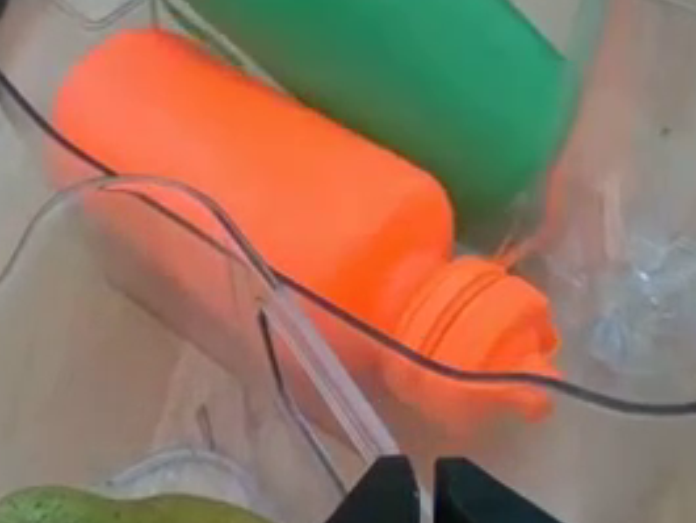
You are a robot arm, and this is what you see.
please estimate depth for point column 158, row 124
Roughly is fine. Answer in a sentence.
From the viewpoint of this photo, point column 158, row 124 is 11 in away.

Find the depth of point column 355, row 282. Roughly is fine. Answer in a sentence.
The range from the camera to point column 355, row 282 is 10 in.

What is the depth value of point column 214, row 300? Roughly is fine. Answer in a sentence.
Looking through the camera, point column 214, row 300 is about 11 in away.

